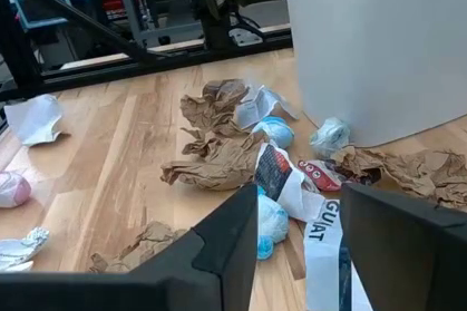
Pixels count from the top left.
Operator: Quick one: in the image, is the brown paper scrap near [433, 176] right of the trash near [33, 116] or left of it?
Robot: Right.
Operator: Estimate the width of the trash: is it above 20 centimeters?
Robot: No.
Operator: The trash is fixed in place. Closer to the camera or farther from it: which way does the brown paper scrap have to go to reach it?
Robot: Farther.
